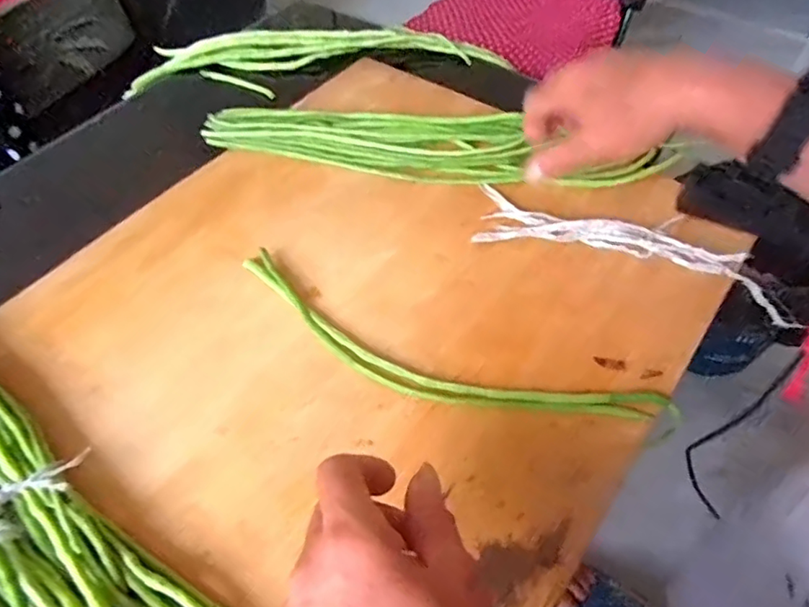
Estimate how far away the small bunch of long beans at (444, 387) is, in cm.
44.8
